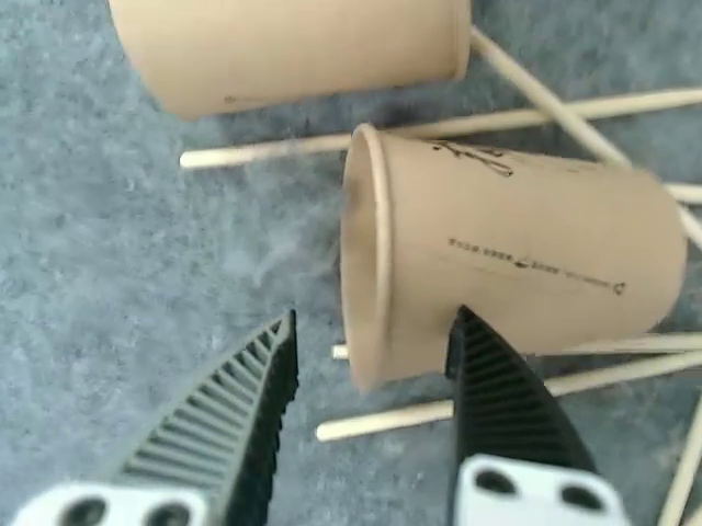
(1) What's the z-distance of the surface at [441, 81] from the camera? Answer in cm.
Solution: 17.8 cm.
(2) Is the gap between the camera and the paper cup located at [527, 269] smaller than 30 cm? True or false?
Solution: True.
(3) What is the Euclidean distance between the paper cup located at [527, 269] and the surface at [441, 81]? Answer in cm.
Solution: 8.3 cm.
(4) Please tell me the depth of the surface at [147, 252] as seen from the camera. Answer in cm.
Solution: 18.1 cm.
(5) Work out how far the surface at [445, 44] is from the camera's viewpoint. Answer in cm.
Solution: 13.6 cm.
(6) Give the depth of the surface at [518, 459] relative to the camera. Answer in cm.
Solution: 8.2 cm.
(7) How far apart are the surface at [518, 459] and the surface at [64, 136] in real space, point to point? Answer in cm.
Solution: 18.0 cm.
